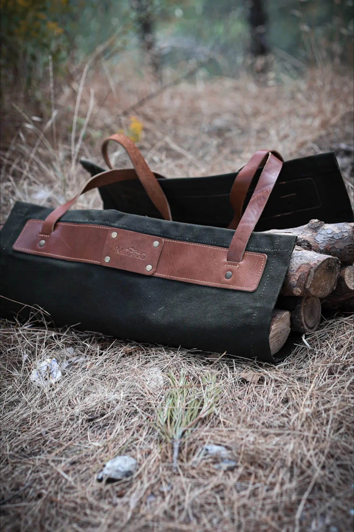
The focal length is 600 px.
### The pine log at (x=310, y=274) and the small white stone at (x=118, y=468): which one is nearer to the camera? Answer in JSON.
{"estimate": "small white stone"}

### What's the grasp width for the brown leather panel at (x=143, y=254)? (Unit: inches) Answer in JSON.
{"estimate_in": 2.4}

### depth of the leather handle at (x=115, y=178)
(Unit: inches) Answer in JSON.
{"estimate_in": 43.5}

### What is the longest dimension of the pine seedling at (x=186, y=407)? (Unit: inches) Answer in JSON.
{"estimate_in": 5.5}

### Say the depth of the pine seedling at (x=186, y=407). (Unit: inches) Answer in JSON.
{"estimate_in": 32.1}

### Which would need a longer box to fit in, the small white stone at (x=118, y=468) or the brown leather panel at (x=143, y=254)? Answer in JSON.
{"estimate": "brown leather panel"}

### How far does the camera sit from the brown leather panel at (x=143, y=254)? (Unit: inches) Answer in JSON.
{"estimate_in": 37.8}

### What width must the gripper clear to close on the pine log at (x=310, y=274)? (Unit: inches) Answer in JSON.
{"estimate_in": 3.3}

